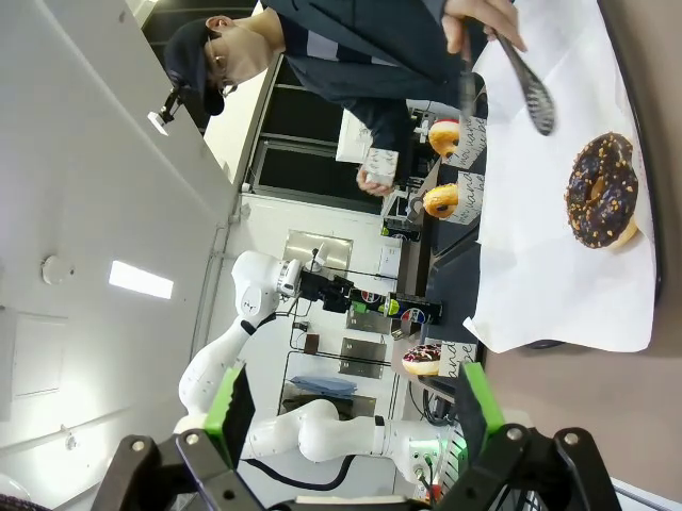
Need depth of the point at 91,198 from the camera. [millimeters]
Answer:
2234 mm.
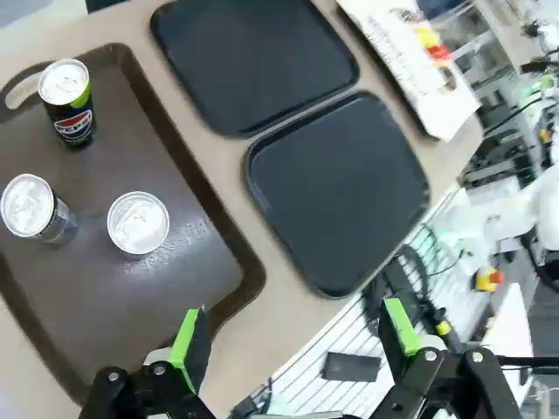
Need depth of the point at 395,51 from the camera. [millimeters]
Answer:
570 mm.
